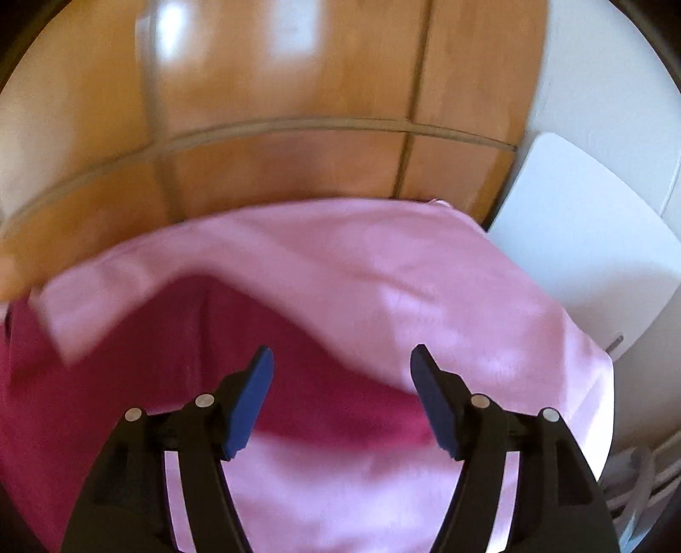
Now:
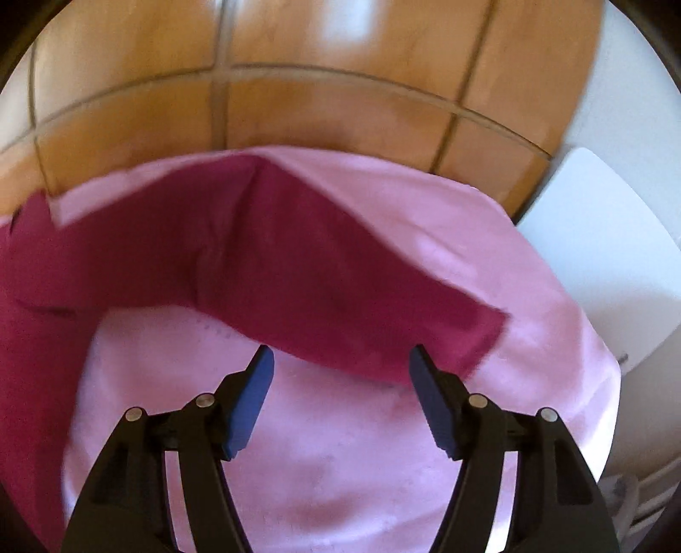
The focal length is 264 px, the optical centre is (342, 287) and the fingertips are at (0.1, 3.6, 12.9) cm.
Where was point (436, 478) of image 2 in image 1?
[420, 518]
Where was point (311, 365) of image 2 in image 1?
[293, 448]
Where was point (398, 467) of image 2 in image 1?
[383, 515]
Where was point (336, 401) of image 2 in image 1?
[320, 471]
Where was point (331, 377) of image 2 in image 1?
[312, 452]
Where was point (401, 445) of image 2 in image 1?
[382, 499]
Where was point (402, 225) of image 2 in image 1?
[364, 280]
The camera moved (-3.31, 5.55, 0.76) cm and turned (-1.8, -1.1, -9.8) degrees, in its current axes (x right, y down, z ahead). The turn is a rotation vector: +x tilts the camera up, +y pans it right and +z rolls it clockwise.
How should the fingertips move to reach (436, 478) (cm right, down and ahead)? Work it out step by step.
In image 1: (420, 518)
Lens distortion: too large to triangulate
Estimated depth ~ 13.8 cm
Right of the camera ~ 6.5 cm
Down from the camera ~ 13.2 cm
From the fingertips = (right, down, depth) - fingertips = (6.5, 13.2, 13.8) - (0.1, 3.6, 12.9) = (6.4, 9.6, 0.9) cm
Between the fingers? no
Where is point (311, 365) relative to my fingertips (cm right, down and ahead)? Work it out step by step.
In image 1: (293, 448)
Lens distortion: too large to triangulate
Estimated depth ~ 17.5 cm
Right of the camera = (x - centre x) * depth / focal length = (311 - 342) * 17.5 / 264 = -2.1 cm
Down from the camera = (y - centre y) * depth / focal length = (365 - 287) * 17.5 / 264 = 5.2 cm
From the fingertips = (right, down, depth) - fingertips = (-2.1, 5.2, 17.5) - (0.1, 3.6, 12.9) = (-2.2, 1.6, 4.6) cm
Between the fingers? no
